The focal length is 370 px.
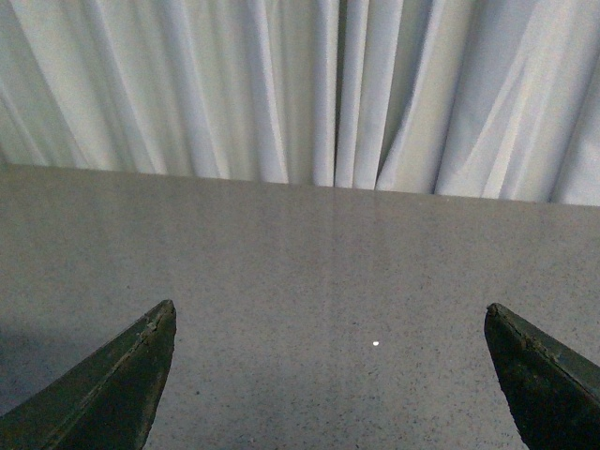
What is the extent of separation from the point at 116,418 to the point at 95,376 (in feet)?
0.03

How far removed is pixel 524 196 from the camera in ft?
2.09

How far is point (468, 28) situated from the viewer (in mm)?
509

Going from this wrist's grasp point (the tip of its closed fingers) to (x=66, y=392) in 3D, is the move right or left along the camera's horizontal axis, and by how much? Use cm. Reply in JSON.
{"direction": "left", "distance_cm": 4.9}

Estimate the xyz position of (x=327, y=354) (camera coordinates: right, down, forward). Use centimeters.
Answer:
(2.8, 12.7, 37.7)

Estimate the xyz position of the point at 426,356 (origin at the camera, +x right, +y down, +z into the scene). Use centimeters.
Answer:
(12.6, 12.7, 37.2)

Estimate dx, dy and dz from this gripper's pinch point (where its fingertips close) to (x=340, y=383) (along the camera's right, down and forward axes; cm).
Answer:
(3.0, 12.3, 24.9)

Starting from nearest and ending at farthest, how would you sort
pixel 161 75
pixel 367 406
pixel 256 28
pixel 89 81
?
pixel 367 406 → pixel 256 28 → pixel 161 75 → pixel 89 81

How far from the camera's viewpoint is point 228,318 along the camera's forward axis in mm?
423

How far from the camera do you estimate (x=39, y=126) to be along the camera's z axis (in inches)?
30.10

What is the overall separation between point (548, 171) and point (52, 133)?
3.097 ft

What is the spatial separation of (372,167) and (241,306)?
34.6 centimetres

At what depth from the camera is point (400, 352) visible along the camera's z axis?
37.8 centimetres

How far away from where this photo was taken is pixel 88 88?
71.4 centimetres

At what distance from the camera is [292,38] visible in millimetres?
589

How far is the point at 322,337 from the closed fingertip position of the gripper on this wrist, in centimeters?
31.0

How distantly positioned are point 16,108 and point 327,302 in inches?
29.79

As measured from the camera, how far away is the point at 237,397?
1.118 feet

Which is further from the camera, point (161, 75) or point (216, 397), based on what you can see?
point (161, 75)

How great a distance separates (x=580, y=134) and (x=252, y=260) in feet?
1.70

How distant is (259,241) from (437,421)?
32.9 centimetres

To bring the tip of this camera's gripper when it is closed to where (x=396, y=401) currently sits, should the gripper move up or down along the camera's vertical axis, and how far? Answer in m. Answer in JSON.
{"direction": "down", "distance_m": 0.132}

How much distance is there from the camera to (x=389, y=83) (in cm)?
55.1

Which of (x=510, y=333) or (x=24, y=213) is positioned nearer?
(x=510, y=333)

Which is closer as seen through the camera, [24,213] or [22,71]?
[24,213]

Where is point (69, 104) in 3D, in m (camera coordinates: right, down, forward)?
(-0.441, -0.239, 0.708)

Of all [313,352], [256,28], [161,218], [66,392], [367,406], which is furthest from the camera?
[161,218]
